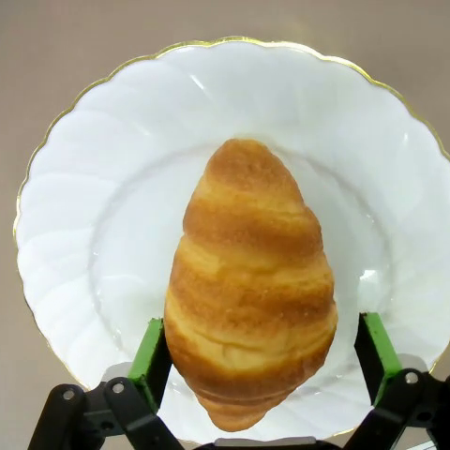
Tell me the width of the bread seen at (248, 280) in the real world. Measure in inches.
Around 2.3 inches, I'd say.
